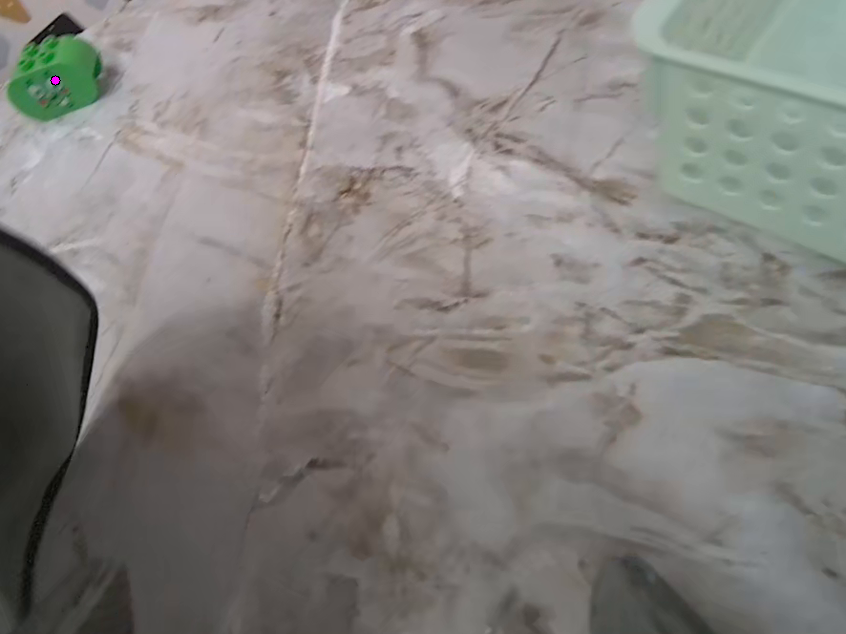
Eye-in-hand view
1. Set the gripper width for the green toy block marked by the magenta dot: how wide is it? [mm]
68
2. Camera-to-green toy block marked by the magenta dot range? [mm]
453
